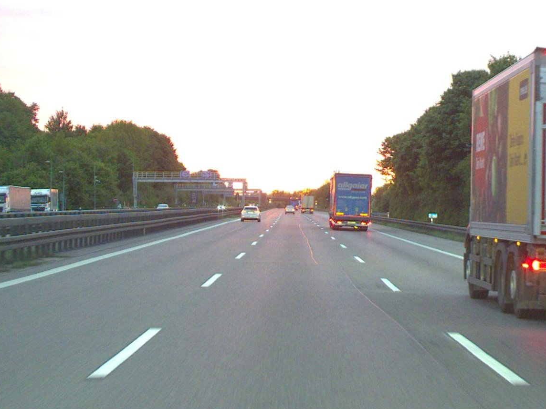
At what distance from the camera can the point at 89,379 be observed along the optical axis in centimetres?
1505

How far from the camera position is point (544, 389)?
1474 cm

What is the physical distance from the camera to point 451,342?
2002cm

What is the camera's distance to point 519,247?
2495cm

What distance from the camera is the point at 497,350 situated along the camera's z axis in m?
18.8

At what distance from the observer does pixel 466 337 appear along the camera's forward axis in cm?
2092

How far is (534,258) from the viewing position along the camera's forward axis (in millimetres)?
20987
